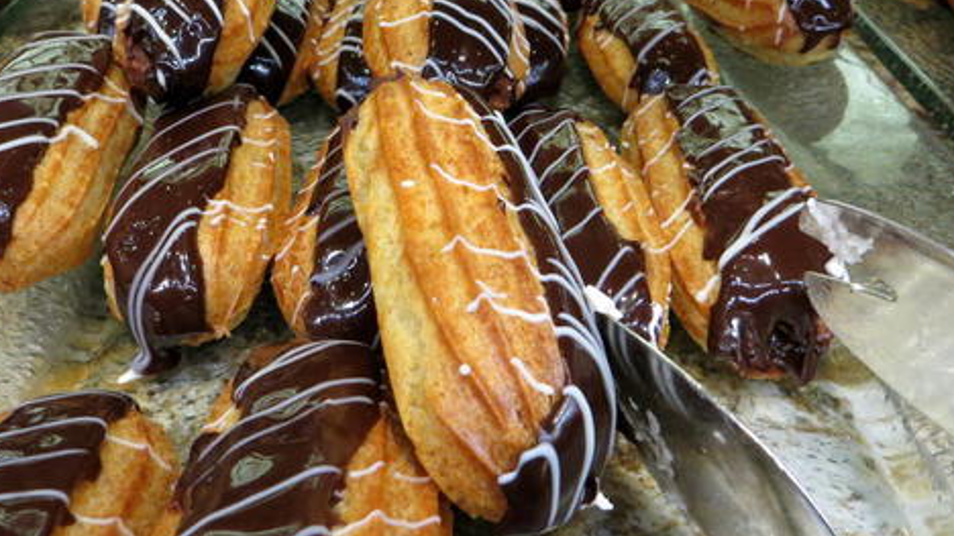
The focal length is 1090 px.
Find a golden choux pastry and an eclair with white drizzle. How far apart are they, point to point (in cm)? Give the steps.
Golden choux pastry: at (29, 166), depth ≈ 34.5 cm
Eclair with white drizzle: at (480, 310), depth ≈ 26.2 cm
Gap across the image ≈ 14.3 cm
Depth gap = 34.5 − 26.2 = 8.3 cm
Straight-line distance = √(gap across the image² + depth gap²) = √(14.3² + 8.3²) = 16.5 cm
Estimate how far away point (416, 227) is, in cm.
27.8
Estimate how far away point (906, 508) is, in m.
0.299
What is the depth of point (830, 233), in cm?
32.3
